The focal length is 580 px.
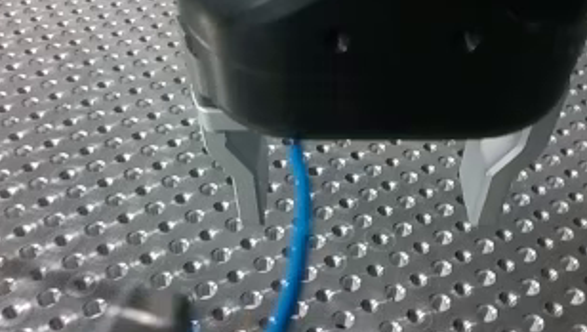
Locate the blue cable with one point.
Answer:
(294, 254)

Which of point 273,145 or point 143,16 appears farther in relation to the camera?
point 143,16

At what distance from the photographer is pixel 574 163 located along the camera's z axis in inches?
13.09

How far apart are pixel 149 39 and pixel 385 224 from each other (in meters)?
0.22

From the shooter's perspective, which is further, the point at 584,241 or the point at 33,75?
the point at 33,75

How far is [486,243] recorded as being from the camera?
28.3cm

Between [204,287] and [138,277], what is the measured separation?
0.03m

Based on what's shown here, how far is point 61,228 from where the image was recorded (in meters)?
0.27

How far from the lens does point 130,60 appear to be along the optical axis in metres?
0.39

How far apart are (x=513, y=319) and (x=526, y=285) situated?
0.082 ft

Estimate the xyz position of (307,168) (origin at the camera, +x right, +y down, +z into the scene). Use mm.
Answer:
(8, 2, 315)

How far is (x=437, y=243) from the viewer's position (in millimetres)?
278

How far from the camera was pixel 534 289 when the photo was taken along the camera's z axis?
0.863 ft

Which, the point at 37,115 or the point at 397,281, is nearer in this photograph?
the point at 397,281

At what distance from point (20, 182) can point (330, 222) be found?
6.09 inches

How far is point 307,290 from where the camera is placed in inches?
9.97

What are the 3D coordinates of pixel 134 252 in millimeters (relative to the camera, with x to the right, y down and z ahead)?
(-71, 39, 264)

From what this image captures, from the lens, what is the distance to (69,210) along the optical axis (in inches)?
11.09
